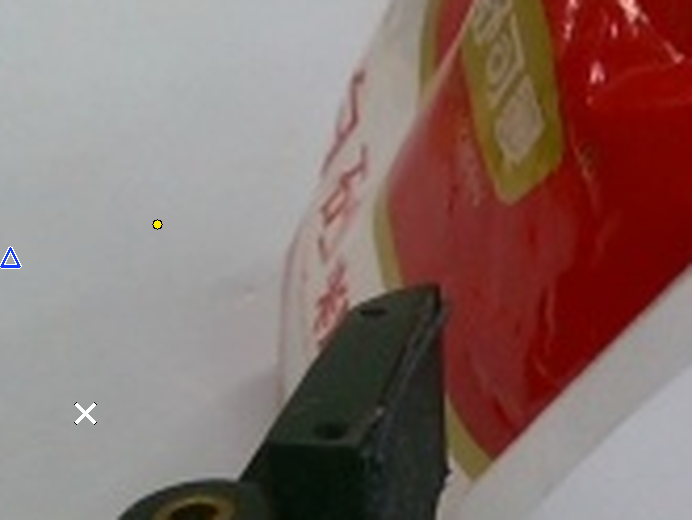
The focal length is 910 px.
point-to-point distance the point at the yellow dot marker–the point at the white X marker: 6 cm
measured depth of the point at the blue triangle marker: 29 cm
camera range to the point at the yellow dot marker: 30 cm
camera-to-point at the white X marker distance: 26 cm
